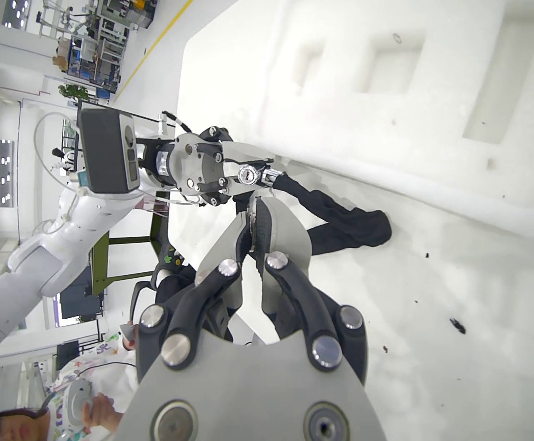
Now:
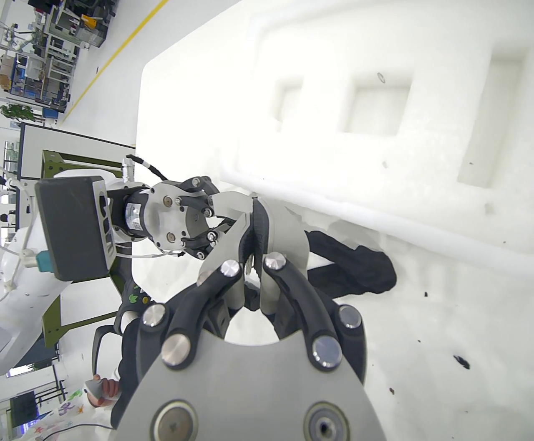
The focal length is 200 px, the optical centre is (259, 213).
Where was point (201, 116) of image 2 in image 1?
[233, 87]
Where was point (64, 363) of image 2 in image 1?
[106, 319]
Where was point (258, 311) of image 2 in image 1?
hidden
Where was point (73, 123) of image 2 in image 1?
[123, 102]
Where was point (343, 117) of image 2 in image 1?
[358, 78]
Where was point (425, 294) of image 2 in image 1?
[426, 254]
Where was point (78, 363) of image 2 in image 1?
[118, 319]
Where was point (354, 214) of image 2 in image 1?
[359, 170]
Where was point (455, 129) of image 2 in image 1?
[464, 85]
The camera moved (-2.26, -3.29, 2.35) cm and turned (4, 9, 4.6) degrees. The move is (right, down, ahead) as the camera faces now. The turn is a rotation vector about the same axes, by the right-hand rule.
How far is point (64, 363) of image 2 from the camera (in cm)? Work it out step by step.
Match in image 1: (106, 319)
Lens distortion: too large to triangulate
Depth ≈ 414.1 cm
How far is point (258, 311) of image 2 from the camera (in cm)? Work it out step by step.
Match in image 1: hidden, so can't triangulate
Depth ≈ 28.8 cm
